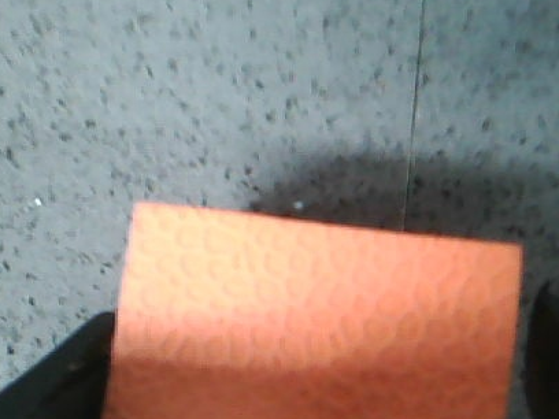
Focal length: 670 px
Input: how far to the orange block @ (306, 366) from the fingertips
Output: 2.0 centimetres.
